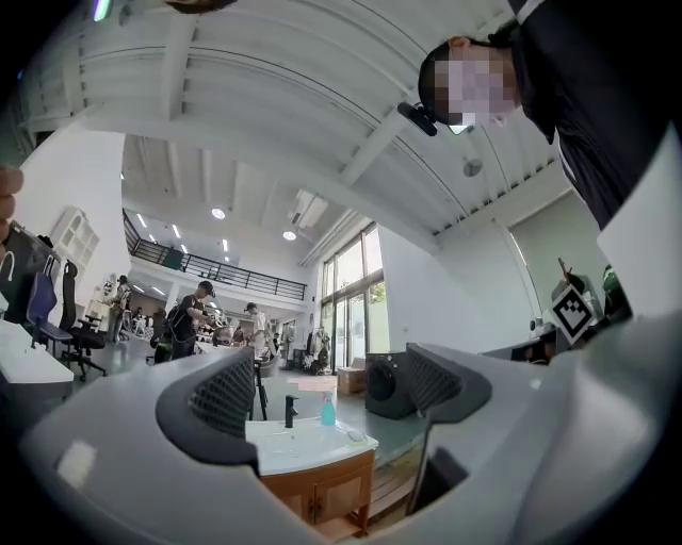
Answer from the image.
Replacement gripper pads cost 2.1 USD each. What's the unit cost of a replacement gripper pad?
Each pad costs 2.1 USD.
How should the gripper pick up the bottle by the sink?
Gently around its body, kept upright
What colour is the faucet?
The faucet is black.
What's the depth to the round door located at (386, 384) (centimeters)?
181
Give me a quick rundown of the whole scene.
It's a large bright indoor workspace with white walls, a railed upper level and tall windows. A sink unit sits ahead of the gripper, with several people standing around further back. Office chairs are on the left and someone is leaning in at the upper right.
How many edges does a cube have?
A cube has 12 edges.
